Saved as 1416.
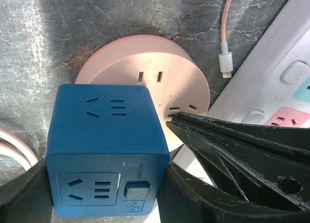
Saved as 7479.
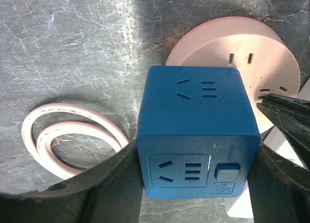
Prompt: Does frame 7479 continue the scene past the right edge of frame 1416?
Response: no

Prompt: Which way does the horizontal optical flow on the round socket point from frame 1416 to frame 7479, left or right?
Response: right

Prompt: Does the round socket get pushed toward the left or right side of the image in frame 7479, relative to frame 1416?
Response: right

